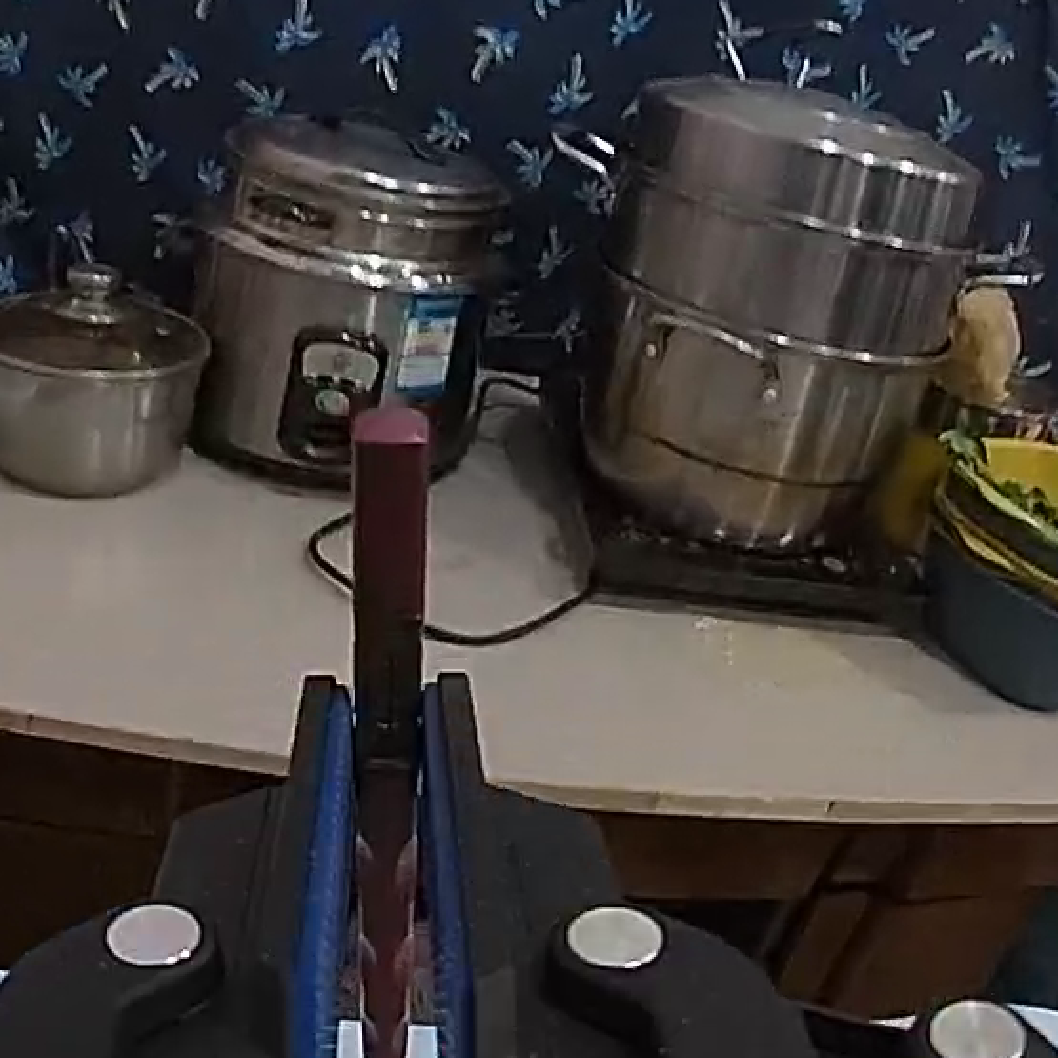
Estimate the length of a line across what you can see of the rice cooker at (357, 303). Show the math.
Actual size ≈ 22.7 cm
Endpoints: (196, 276), (482, 325)
Size in the image = √((482 − 196)² + (325 − 276)²) = 290 px
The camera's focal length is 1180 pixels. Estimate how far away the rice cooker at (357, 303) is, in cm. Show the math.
Depth = focal length × actual size / size in the image = 1180 × 22.7 / 290 = 92.4 cm
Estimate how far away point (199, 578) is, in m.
0.782
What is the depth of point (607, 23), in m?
1.058
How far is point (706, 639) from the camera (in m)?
0.818
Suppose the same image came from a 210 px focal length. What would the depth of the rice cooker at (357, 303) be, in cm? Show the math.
Depth = focal length × actual size / size in the image = 210 × 22.7 / 290 = 16.4 cm
